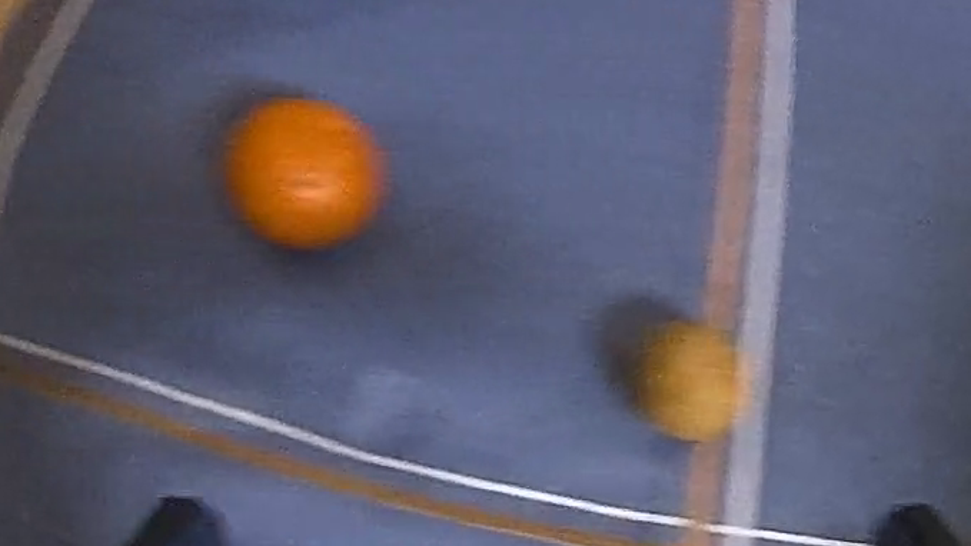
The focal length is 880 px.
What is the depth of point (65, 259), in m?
0.196
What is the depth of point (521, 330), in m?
0.203
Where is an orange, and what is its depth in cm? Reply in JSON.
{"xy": [303, 170], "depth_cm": 18.5}
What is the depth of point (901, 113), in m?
0.234
